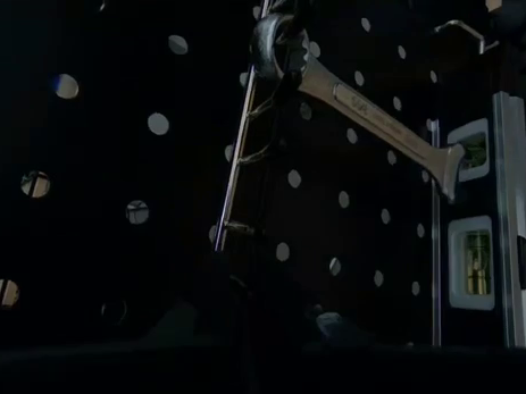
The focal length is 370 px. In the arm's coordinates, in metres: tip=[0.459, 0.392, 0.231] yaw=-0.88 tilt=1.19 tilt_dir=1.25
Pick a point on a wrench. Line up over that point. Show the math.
Wrench: pixel (320, 84)
Where the gripper would land: (473, 337)
Gap right in the picture ≈ 0.022 m (measured parallel to the ground, though from here the point appears left of the landing spot)
Gap up in the picture ≈ 0.077 m
Picture right, in the arm's axes = (cos(yaw), sin(yaw)) = (cos(-0.88), sin(-0.88)) = (0.637, -0.771)
Picture up, in the arm's axes = (-sin(yaw), cos(yaw)) = (0.771, 0.637)
Move = gap right * picture right + gap up * picture up = 0.022 * (0.637, -0.771) + 0.077 * (0.771, 0.637) = (0.073, 0.032) m
New position = tip + move = (0.459, 0.392) + (0.073, 0.032) = (0.532, 0.424) m
Distance to move = sqrt(0.073^2 + 0.032^2) = 0.080 m
Already lined up (within 0.02 m)? 0.080 >= 0.02, so no
